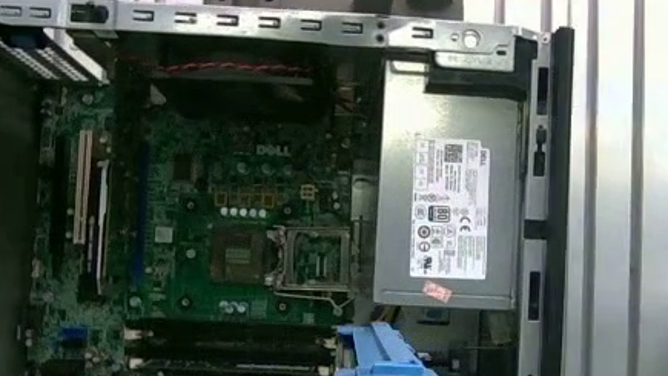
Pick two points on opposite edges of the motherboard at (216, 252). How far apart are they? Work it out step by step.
True size ≈ 24.4 cm
Opposite edges: (36, 239), (352, 263)
Apparent size = √((352 − 36)² + (263 − 239)²) = 317 px
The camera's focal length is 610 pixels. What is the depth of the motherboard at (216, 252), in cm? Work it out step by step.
Depth = focal length × true size ÷ apparent size = 610 × 24.4 ÷ 317 = 47.0 cm
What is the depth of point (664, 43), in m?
0.512
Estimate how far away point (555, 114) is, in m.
0.328
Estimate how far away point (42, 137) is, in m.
0.469
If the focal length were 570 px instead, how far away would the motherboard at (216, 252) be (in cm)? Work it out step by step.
Depth = focal length × true size ÷ apparent size = 570 × 24.4 ÷ 317 = 43.9 cm
